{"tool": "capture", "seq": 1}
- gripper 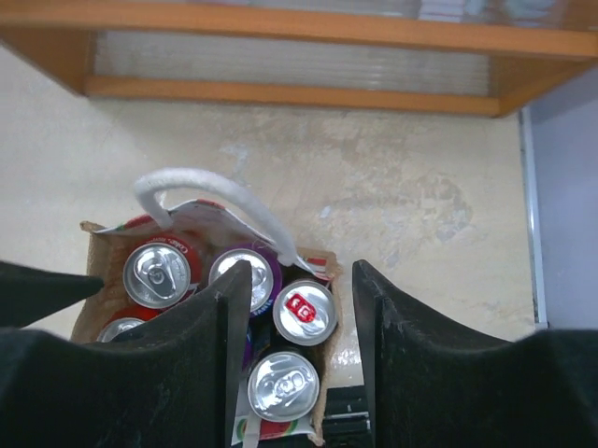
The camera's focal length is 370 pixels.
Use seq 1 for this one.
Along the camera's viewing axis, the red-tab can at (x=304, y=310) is 290 mm out.
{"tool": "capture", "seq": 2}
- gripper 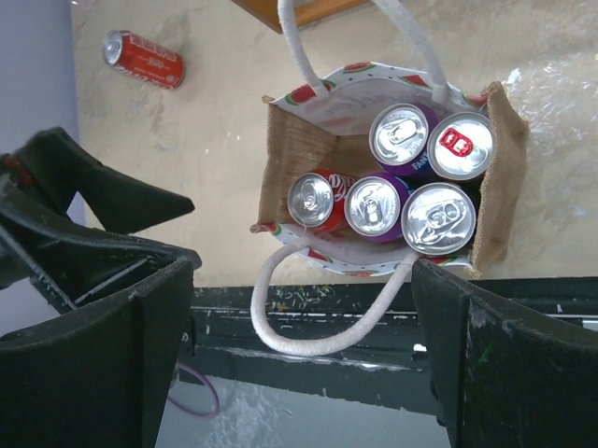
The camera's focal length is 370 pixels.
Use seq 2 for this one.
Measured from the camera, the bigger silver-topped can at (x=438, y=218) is 270 mm away.
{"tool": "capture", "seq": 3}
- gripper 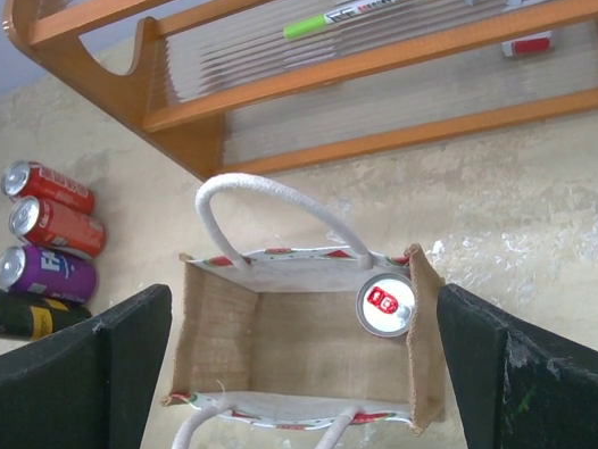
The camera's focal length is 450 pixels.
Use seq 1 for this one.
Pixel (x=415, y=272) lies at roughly 435 mm from the camera.
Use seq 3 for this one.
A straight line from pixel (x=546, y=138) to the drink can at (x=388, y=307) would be 279 mm long.
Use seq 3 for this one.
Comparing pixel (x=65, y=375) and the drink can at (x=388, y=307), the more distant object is the drink can at (x=388, y=307).
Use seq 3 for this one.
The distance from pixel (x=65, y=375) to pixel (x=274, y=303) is 445 mm.
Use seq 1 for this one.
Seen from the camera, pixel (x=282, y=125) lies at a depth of 430 mm.
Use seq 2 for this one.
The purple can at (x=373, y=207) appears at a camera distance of 331 mm.
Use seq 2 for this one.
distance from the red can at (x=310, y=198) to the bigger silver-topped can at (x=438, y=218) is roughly 135 mm
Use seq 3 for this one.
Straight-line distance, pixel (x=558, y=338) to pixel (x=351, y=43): 372 mm.
